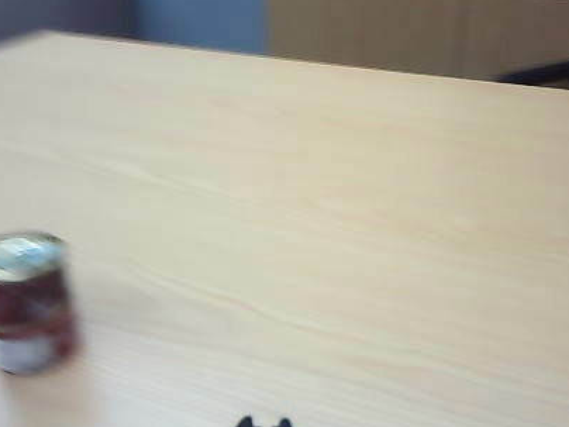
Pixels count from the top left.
true distance pixel column 186, row 274 to pixel column 168, row 382 (cm): 11.6
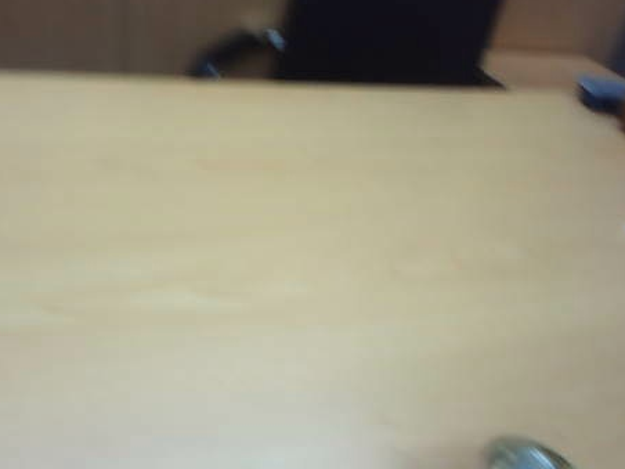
true distance pixel column 268, row 145 to pixel column 79, row 338 (cm): 37.9
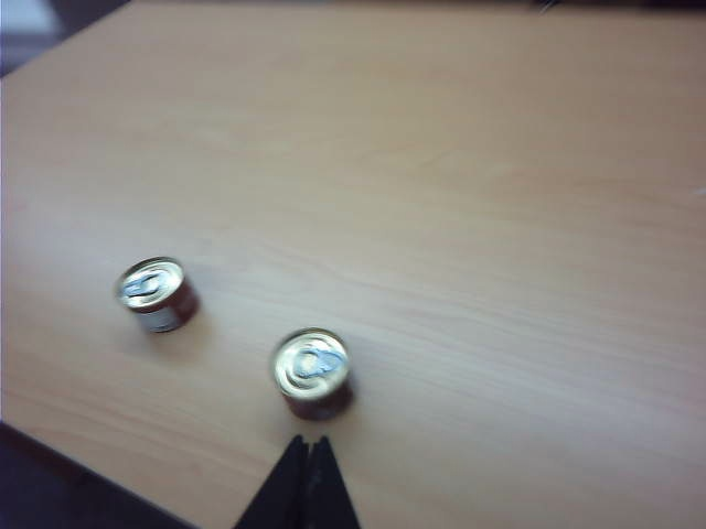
true distance pixel column 230, row 368 to pixel column 232, row 165 (cm): 28.4
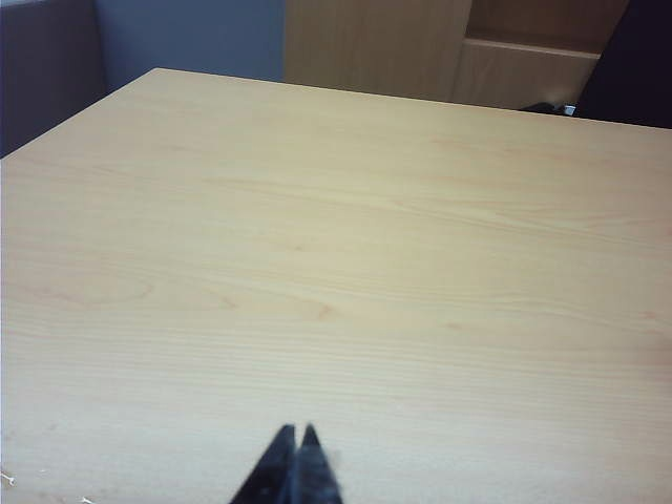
true distance pixel column 154, row 431 to pixel column 1, row 161 (cm): 40.3
